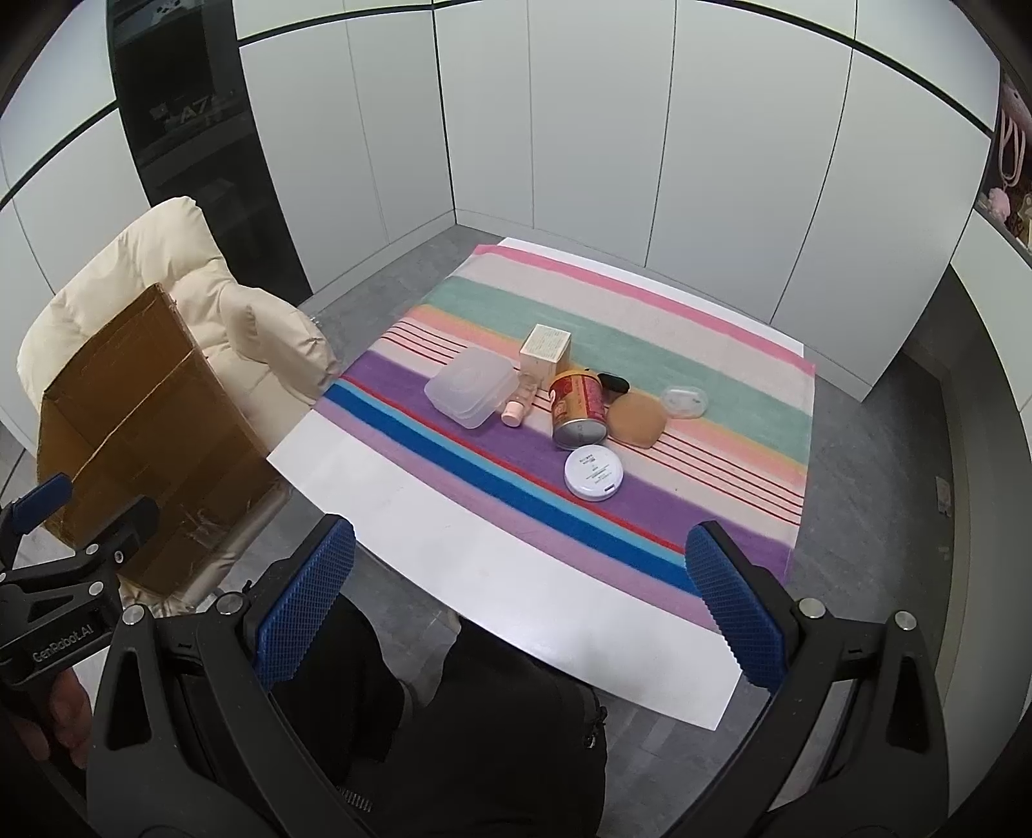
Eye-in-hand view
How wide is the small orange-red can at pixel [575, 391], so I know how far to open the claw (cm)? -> 5.2 cm
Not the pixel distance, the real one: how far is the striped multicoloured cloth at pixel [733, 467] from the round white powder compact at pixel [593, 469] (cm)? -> 16.1 cm
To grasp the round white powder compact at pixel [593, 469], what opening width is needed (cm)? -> 5.7 cm
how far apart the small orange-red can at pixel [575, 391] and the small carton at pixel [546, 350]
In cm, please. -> 6.4 cm
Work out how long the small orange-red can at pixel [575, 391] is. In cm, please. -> 7.5 cm
